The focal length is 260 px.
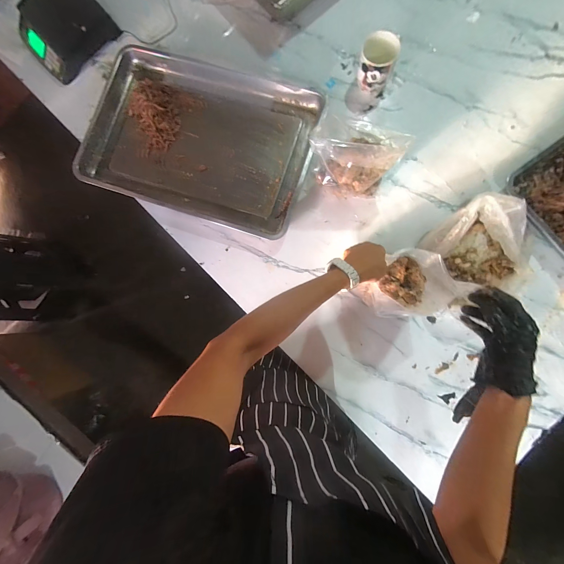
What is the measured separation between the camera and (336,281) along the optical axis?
0.376 m

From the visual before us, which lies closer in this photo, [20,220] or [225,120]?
[225,120]

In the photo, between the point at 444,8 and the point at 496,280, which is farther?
the point at 444,8

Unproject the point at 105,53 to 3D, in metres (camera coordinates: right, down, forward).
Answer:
(-0.494, -0.640, 0.733)

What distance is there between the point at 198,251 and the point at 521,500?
1.848 metres

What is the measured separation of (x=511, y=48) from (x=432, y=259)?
0.614 metres

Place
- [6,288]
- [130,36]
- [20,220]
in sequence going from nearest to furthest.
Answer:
[130,36], [6,288], [20,220]

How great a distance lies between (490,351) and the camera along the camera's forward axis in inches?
14.49

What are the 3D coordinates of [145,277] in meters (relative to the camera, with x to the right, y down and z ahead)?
(-0.731, -0.024, 1.403)

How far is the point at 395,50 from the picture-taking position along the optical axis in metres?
0.575

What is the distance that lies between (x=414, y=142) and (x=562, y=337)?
566 millimetres

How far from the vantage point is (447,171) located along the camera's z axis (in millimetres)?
637

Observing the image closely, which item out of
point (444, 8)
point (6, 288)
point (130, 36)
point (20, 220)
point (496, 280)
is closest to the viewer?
point (496, 280)

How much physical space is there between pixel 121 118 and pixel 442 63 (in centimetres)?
84.9

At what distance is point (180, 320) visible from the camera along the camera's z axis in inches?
55.74

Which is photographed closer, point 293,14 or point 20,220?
point 293,14

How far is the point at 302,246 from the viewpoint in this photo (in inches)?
26.02

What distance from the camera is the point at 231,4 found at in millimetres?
714

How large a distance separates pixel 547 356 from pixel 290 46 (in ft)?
3.242

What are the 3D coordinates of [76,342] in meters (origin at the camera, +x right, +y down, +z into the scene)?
(-1.045, 0.310, 1.331)

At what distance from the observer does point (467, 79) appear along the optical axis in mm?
639

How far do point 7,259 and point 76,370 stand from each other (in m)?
0.597

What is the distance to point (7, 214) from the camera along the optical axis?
1.430 meters
